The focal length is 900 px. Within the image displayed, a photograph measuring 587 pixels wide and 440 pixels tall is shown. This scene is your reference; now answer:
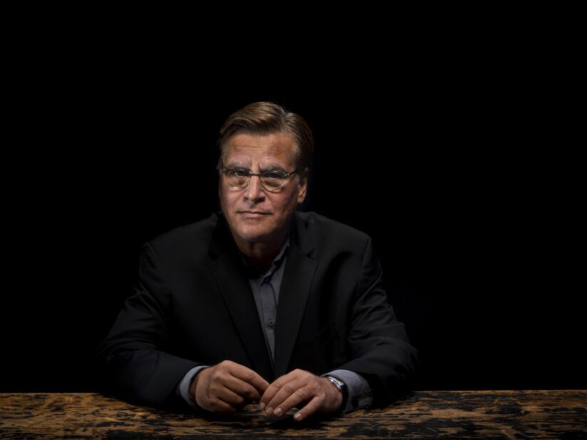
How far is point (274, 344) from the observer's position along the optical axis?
3.45 metres

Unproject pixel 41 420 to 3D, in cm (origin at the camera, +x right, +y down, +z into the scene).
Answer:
(-85, 67, 301)

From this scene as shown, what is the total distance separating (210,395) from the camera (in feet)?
9.70

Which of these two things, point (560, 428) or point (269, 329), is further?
point (269, 329)

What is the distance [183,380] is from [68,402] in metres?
0.48

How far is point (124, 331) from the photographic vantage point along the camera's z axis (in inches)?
134

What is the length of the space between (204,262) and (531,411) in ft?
4.36

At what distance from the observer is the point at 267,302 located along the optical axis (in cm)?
351

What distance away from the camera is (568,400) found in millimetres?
3245

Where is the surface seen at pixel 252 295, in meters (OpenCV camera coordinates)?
(-0.16, 0.29, 3.46)

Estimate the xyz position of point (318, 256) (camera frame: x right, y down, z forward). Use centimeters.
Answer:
(10, 14, 352)

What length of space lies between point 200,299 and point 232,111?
35.2 inches

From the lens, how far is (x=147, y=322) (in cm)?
343

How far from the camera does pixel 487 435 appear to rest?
2798 millimetres

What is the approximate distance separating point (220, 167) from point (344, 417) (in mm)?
1106

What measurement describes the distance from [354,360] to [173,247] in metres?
0.84

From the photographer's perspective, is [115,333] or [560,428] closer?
[560,428]

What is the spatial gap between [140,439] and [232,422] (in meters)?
0.32

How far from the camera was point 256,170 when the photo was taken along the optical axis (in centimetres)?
338

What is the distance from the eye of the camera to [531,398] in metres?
3.27
